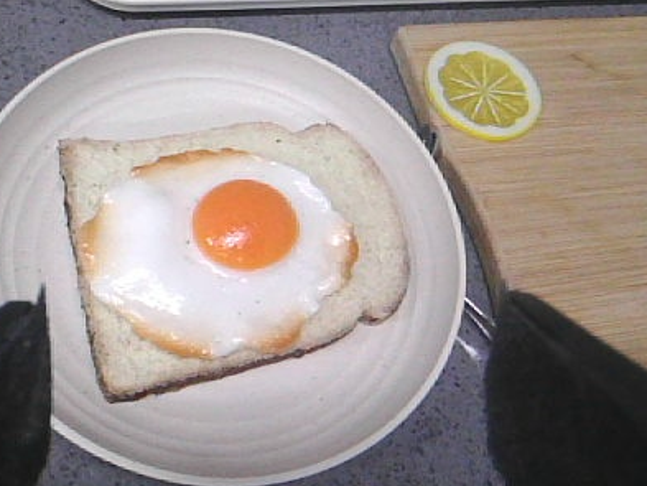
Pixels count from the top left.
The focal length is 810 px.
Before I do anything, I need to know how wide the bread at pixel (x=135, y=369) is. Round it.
roughly 13 centimetres

